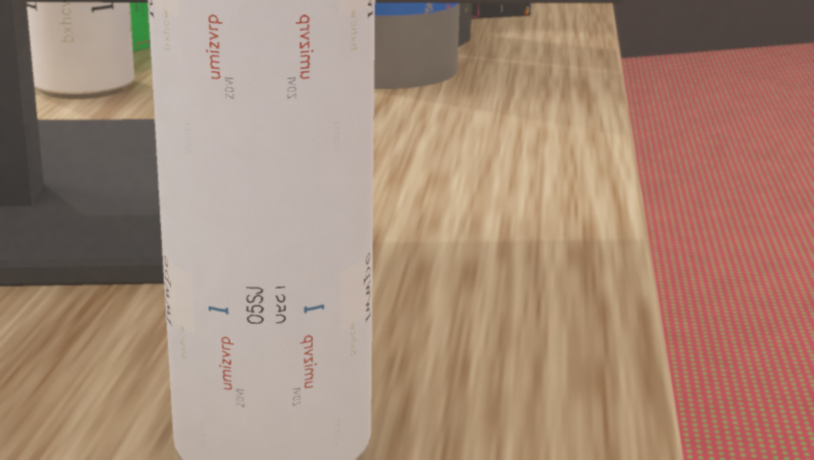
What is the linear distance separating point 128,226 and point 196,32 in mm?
200

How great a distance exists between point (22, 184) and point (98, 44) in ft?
0.596

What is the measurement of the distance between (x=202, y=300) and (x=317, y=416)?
0.137 feet

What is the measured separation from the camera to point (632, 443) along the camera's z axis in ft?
1.161

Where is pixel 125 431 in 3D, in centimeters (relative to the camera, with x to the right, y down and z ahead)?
(-7.8, 5.6, 35.5)

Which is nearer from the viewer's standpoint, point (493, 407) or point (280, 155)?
point (280, 155)

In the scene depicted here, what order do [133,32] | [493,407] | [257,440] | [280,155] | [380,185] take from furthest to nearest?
[133,32]
[380,185]
[493,407]
[257,440]
[280,155]

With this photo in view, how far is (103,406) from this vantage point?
36.7 centimetres

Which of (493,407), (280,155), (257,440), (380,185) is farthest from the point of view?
(380,185)

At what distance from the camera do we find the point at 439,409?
0.369 meters

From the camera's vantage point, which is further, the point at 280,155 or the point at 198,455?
the point at 198,455

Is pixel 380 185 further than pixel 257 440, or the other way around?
pixel 380 185

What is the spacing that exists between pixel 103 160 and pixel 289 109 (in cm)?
27.1

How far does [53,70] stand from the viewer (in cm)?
65.0

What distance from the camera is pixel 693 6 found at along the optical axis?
4.176 meters

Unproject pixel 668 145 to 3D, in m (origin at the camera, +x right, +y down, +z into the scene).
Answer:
(0.676, -0.220, 3.305)

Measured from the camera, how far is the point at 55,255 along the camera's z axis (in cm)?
44.4

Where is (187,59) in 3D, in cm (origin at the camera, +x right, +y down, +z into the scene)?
(-4.9, -3.8, 28.6)

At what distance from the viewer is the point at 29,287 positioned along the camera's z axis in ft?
1.453

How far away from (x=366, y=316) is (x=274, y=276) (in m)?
0.034

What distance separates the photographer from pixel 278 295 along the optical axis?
0.995 ft

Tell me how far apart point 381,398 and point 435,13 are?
351 millimetres

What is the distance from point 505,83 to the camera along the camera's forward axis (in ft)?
2.303
